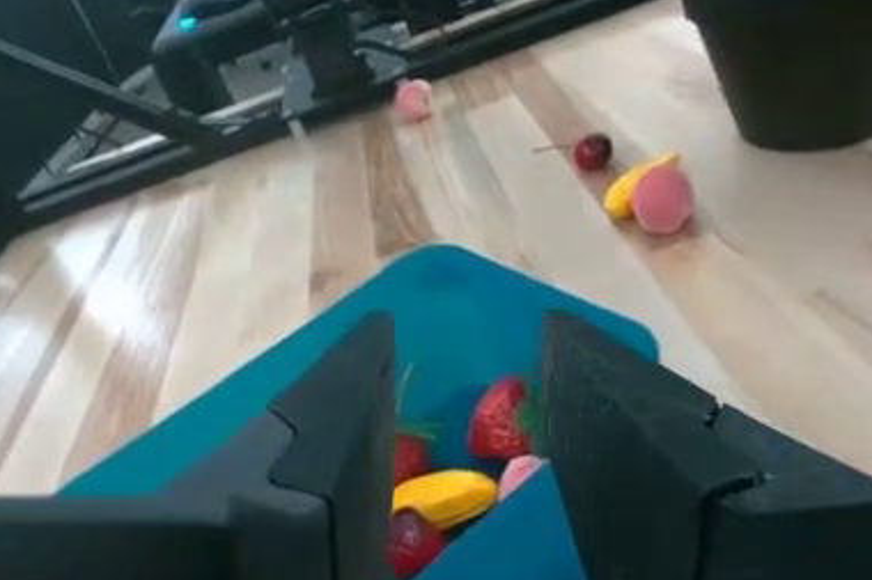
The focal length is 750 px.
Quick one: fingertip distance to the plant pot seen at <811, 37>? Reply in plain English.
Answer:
The gap between the jaw tips and the plant pot seen at <811, 37> is about 32.6 cm.
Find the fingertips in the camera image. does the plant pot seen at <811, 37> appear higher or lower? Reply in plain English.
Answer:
The plant pot seen at <811, 37> is higher in the camera image.
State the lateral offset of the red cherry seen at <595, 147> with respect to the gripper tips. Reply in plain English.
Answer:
The lateral move that lines the hand up with the red cherry seen at <595, 147> is 10.9 cm right.
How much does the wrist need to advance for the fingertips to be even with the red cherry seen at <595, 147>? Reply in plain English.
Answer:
Ignoring sideways offset, the red cherry seen at <595, 147> is ahead of the fingertips along the gripper's pointing direction by 34.2 cm.
